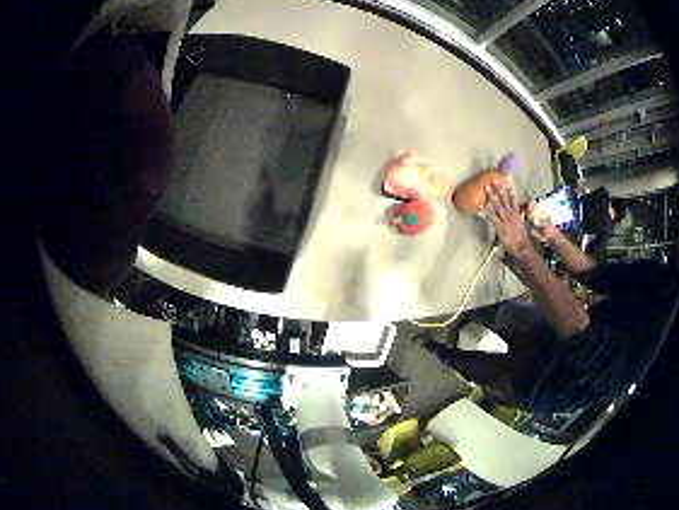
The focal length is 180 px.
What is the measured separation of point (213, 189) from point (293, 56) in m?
0.30

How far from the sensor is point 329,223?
38.0 centimetres

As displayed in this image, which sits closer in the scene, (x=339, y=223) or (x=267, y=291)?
(x=267, y=291)

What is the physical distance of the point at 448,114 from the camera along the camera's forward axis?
0.37 meters

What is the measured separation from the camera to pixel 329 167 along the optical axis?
1.159 feet

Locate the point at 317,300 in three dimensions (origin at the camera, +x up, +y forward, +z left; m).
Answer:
(-0.102, 0.411, 0.048)

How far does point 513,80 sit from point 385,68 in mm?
2131

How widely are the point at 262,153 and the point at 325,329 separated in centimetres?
105.2

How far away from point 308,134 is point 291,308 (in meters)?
0.37

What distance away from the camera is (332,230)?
15.11 inches

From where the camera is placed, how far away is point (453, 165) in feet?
1.33

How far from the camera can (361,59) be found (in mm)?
289

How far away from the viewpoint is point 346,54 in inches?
10.98

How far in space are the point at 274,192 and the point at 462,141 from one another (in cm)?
55.4

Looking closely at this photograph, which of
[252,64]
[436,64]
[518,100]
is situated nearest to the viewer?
[252,64]

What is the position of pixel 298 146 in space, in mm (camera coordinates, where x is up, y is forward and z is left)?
(216, 324, 91)

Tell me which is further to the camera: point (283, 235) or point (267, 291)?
point (283, 235)

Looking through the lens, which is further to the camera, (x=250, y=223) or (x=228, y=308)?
(x=228, y=308)

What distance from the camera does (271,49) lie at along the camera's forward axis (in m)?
0.17

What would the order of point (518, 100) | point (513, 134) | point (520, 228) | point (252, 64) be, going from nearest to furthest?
point (252, 64) < point (520, 228) < point (513, 134) < point (518, 100)

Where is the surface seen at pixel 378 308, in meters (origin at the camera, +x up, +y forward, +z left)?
(-0.132, 0.443, -0.090)

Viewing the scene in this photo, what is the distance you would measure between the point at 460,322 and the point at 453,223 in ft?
4.68

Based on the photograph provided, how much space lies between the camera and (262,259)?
348 millimetres
